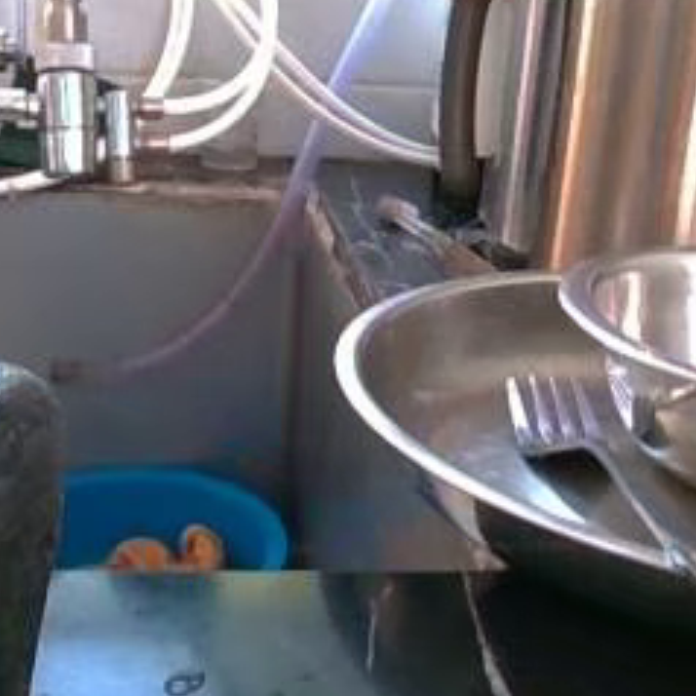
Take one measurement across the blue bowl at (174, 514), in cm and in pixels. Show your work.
True size: about 4.5 cm
Edges: (174, 550), (175, 468)
Size in pixels = sqrt((175 - 174)^2 + (550 - 468)^2) = 82 px
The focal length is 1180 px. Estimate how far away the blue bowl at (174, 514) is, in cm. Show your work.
Depth = focal length * true size / size in pixels = 1180 * 4.5 / 82 = 64.8 cm
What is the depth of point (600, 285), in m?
0.309
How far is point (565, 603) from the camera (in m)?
0.235
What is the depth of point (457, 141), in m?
0.446
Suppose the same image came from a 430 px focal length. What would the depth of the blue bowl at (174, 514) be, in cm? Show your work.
Depth = focal length * true size / size in pixels = 430 * 4.5 / 82 = 23.6 cm
